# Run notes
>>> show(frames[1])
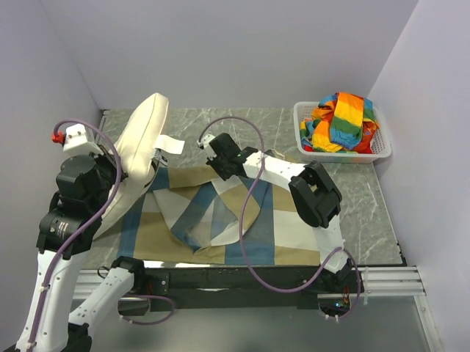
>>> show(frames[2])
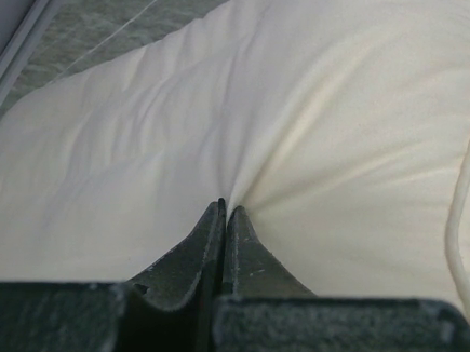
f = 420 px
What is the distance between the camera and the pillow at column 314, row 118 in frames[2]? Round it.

17 cm

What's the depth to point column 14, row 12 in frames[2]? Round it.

57 cm

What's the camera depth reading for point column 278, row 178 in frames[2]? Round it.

16 cm

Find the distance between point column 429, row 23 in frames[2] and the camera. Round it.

17 cm

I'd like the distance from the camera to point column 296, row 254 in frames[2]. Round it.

15 cm

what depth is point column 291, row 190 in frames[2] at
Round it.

16 cm

